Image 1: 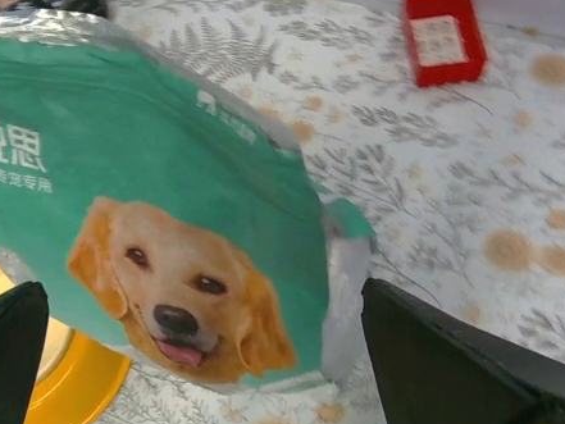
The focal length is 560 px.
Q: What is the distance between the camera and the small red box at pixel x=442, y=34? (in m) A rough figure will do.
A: I'd say 0.61 m.
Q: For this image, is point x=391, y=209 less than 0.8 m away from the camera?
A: Yes
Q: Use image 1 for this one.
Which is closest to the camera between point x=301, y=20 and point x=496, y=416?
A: Point x=496, y=416 is nearer the lens.
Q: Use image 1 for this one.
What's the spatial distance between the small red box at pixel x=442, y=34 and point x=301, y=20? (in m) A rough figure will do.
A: Around 0.15 m, point to point.
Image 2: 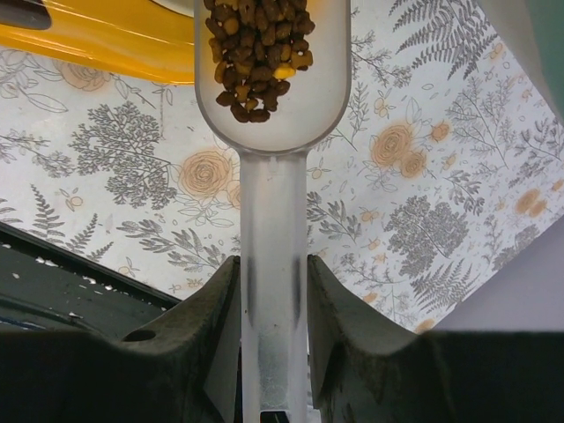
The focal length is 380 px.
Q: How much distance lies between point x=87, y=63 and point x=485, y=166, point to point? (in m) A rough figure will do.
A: Best guess: 0.40 m.
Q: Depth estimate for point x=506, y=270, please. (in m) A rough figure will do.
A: 0.60 m from the camera.
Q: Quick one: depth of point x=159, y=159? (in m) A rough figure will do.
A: 0.26 m or so.
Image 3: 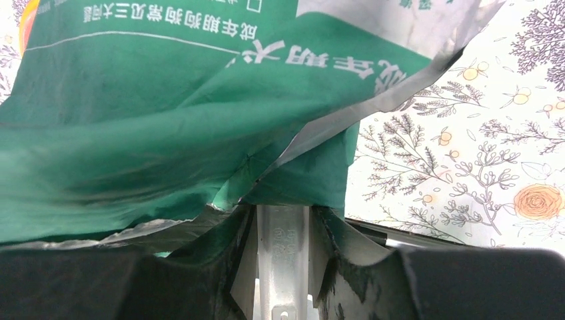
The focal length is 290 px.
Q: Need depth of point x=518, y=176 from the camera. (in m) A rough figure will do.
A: Around 0.27 m.
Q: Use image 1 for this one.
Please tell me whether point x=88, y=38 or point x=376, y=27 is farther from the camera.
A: point x=376, y=27
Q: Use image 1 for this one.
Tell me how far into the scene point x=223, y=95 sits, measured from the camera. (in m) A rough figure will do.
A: 0.16 m.
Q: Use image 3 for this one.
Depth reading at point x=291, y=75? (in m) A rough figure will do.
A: 0.07 m from the camera.
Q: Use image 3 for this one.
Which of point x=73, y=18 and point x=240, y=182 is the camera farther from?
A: Point x=240, y=182 is the more distant one.
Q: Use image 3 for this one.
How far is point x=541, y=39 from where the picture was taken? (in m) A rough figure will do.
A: About 0.23 m from the camera.
